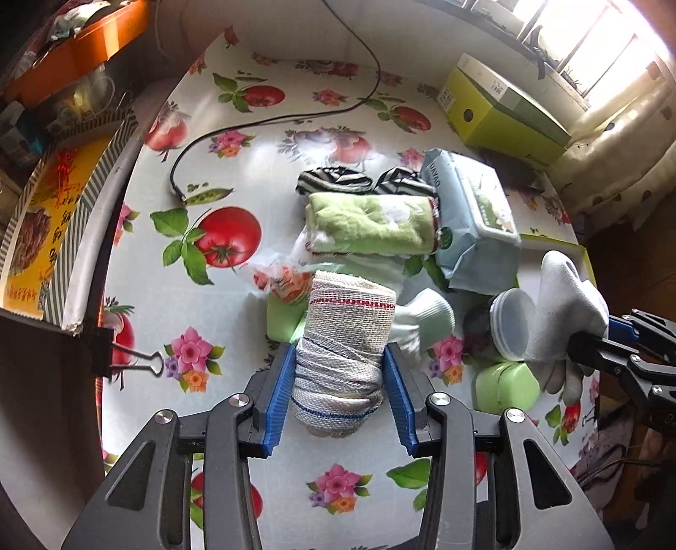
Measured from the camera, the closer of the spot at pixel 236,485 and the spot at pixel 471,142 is the spot at pixel 236,485.
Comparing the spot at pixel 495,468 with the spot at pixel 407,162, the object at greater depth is the spot at pixel 407,162.
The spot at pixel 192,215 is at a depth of 9 in.
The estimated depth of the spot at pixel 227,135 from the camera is 11 in.
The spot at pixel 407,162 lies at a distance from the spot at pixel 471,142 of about 7 in.
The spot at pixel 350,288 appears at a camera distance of 4 in.
